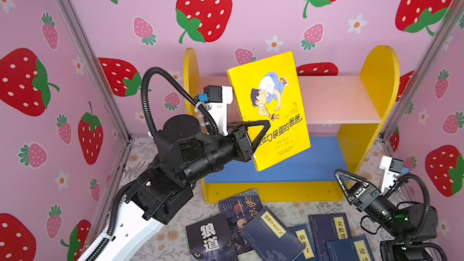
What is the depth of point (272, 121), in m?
0.56
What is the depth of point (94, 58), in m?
0.98
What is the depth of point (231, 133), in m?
0.49
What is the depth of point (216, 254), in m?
0.88
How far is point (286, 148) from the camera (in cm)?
59.2
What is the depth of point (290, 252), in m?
0.87
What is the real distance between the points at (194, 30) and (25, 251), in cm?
81.1
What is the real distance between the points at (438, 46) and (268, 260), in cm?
91.8
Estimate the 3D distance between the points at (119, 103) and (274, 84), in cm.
81.5
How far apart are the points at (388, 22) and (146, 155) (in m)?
1.03
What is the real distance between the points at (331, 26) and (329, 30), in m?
0.01
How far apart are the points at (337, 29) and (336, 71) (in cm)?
16.8
